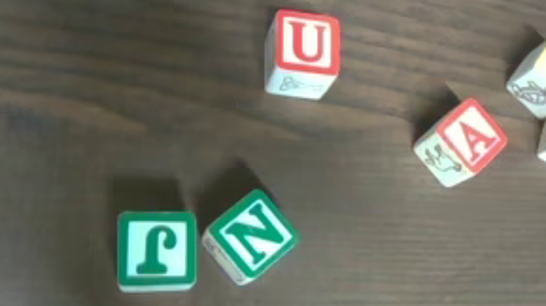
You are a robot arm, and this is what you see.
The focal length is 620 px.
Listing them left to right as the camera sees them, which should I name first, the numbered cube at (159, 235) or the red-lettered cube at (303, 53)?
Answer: The numbered cube.
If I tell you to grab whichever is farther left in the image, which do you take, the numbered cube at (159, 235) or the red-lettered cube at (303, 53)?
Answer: The numbered cube.
